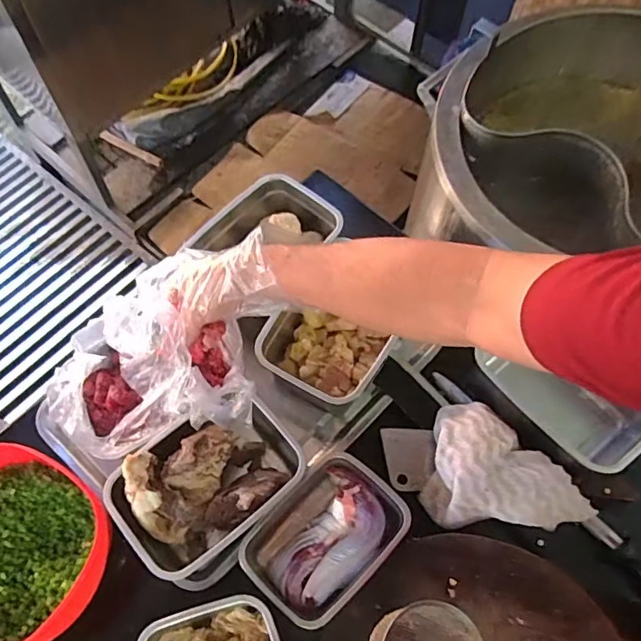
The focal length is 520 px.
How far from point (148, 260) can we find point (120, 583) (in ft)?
3.676

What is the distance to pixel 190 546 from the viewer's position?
1.959 feet

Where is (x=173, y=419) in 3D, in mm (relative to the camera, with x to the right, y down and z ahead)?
(-172, 118, 581)

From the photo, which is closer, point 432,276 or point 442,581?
point 432,276

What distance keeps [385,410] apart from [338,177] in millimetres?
1219

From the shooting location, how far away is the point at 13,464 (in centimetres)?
59.4

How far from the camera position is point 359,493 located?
60.6cm

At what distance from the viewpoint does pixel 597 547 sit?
598 mm

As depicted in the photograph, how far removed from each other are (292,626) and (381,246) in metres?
0.401

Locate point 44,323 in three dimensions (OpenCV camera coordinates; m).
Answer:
(-0.830, 0.016, 1.522)

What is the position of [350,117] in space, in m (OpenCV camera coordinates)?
(0.085, -0.624, 1.811)

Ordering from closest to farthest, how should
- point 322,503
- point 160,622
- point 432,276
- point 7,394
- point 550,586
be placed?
point 432,276, point 160,622, point 550,586, point 322,503, point 7,394

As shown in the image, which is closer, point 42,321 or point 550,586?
point 550,586

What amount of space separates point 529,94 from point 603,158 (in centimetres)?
24.3

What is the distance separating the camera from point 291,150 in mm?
1762

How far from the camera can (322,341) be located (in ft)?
2.287

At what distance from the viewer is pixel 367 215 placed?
0.852 m

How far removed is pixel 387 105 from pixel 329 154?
27.0 cm

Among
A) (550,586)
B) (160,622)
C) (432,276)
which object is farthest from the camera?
(550,586)

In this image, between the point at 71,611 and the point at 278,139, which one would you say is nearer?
the point at 71,611

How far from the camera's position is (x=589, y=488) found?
621mm

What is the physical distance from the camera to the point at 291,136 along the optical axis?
1784mm

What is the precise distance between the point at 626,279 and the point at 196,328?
1.320ft
